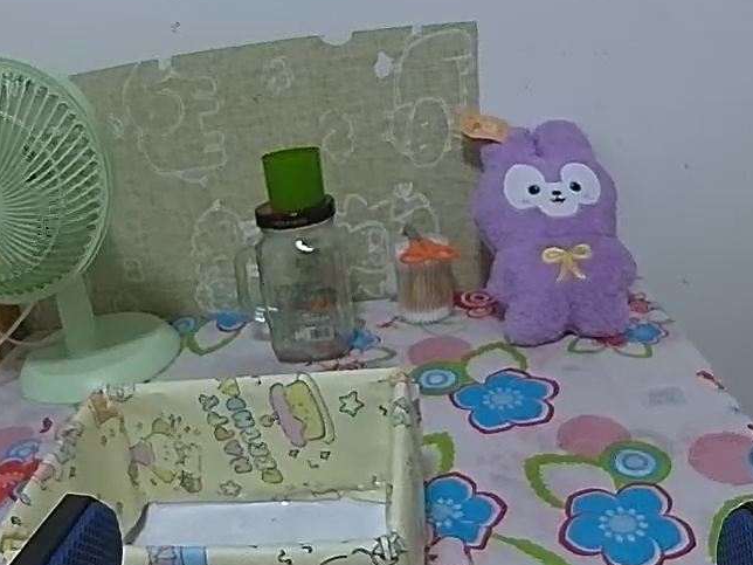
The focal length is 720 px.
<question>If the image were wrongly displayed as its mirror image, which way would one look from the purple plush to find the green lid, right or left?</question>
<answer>right</answer>
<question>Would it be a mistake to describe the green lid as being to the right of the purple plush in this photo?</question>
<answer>yes</answer>
